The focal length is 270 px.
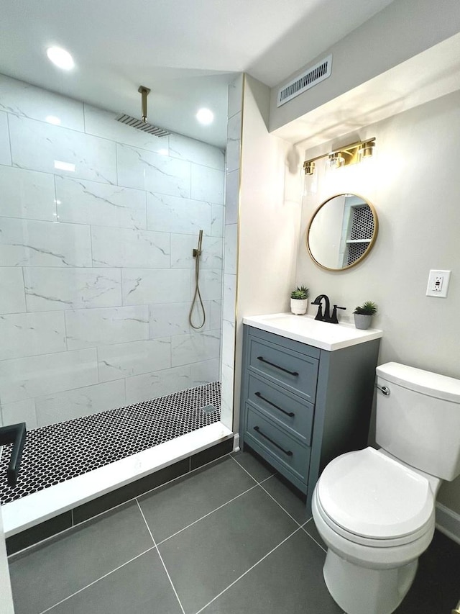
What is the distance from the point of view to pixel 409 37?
1121mm

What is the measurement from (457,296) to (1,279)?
2708 mm

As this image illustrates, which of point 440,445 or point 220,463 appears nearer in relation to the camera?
point 440,445

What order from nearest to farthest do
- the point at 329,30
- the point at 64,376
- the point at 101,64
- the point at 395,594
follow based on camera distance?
the point at 395,594
the point at 329,30
the point at 101,64
the point at 64,376

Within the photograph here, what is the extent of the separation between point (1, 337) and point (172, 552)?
1715 millimetres

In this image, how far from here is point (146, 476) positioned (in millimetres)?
1566

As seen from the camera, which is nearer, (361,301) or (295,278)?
(361,301)

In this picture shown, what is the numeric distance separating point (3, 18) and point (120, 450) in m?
2.41

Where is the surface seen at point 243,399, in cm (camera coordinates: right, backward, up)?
(9, -190, -65)

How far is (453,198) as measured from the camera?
1324 mm

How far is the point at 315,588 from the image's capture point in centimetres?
115

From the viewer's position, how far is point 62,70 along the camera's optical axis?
5.33 ft

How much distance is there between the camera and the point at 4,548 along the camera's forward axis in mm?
693

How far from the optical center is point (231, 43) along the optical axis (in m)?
1.39

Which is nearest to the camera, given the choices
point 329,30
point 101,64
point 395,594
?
point 395,594

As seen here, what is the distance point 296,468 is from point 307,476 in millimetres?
79

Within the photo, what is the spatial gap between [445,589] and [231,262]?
187 cm

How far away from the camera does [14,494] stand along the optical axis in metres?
1.45

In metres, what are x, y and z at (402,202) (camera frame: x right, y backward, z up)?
(0.97, -1.51, 0.58)

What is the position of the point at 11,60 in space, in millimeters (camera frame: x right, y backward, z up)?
(-1262, -1562, 1422)

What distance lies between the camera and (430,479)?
47.9 inches

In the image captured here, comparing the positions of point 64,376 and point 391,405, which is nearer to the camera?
point 391,405

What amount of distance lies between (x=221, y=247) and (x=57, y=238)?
1433mm
